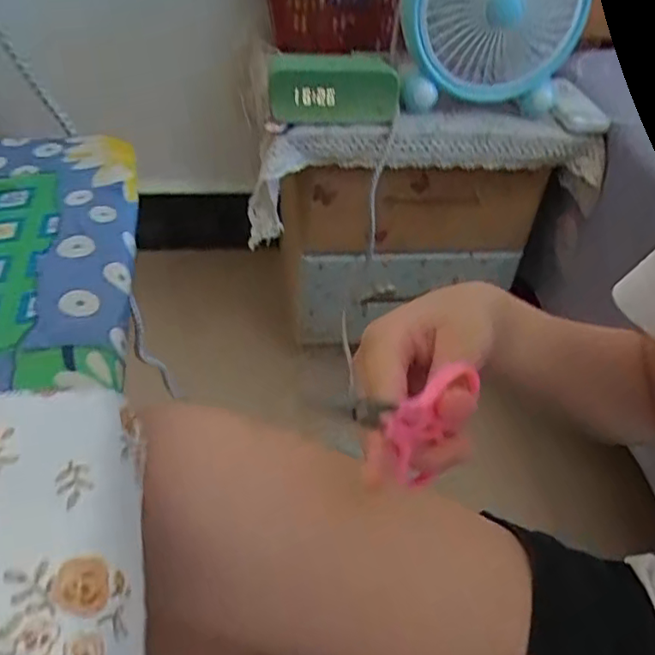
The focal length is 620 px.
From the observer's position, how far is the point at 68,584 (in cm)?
21.0

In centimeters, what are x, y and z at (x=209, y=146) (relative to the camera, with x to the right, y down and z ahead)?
(-18.6, -28.6, 98.2)

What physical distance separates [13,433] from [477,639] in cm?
27.2

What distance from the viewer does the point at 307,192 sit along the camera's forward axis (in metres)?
0.791

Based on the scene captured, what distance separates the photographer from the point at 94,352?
28.5 centimetres

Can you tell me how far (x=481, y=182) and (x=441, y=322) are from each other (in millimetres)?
615

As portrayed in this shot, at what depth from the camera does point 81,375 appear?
275 millimetres

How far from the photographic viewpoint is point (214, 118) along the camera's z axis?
0.924m

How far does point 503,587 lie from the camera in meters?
0.362

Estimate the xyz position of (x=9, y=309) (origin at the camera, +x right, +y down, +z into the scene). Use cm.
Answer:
(-15.2, -0.8, 29.7)

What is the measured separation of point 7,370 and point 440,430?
0.189m

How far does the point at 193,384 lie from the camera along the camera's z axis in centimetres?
92.8

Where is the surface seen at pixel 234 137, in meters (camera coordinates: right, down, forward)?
(-0.157, -0.320, 1.050)

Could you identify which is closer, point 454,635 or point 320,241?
point 454,635

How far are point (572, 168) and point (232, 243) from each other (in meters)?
0.664

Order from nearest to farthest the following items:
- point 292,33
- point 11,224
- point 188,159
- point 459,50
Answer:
point 11,224
point 459,50
point 292,33
point 188,159

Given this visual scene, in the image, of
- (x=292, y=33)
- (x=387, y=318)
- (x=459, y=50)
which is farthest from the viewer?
(x=292, y=33)

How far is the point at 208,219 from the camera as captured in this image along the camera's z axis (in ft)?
3.821

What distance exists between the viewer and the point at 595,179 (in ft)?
2.623

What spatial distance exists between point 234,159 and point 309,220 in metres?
0.331

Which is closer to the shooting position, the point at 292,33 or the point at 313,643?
the point at 313,643

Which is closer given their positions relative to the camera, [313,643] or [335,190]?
[313,643]

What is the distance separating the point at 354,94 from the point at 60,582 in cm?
63.6
